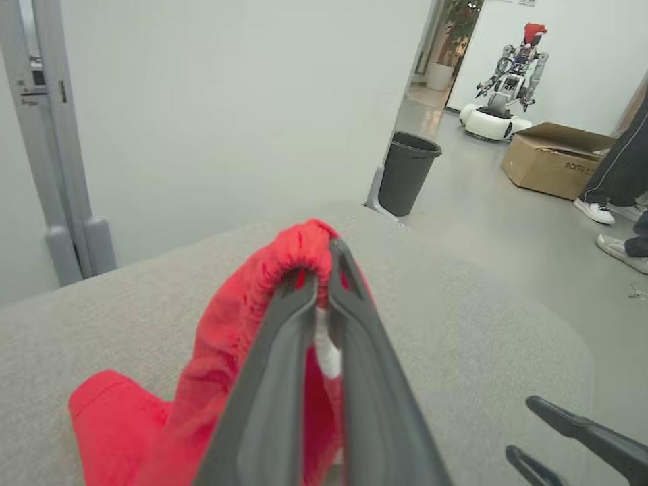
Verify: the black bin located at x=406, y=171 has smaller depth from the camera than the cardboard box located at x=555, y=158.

Yes.

